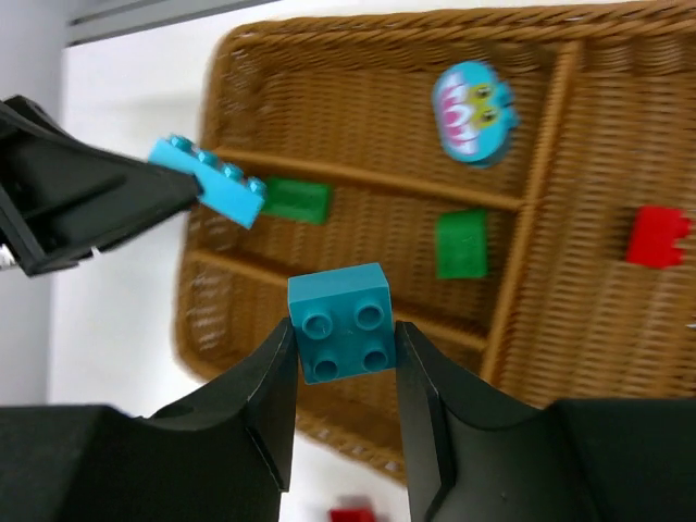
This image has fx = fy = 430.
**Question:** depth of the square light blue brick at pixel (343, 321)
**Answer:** It's roughly 13.3 cm from the lens.

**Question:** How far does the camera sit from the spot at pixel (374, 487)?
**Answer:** Somewhere near 35.1 cm.

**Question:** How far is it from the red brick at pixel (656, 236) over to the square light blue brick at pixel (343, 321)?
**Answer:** roughly 18.7 cm

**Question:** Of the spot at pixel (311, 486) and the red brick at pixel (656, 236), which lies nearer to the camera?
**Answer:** That's the red brick at pixel (656, 236).

